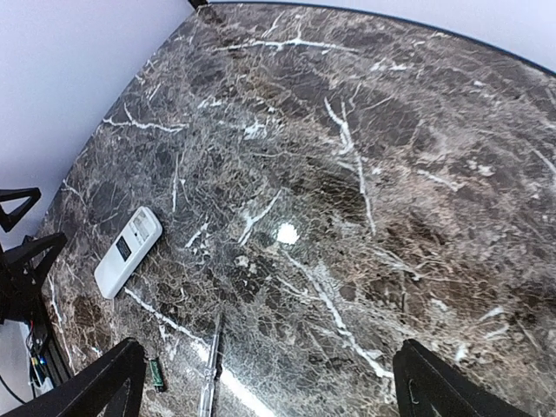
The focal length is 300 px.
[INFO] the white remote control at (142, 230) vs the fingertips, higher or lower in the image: Higher.
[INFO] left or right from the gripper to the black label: Left.
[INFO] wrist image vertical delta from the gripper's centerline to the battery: Down 22.0 centimeters.
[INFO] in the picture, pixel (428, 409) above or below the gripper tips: Below.
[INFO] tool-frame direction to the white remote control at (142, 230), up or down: Down.
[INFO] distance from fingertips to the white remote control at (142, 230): 31.0 centimeters.
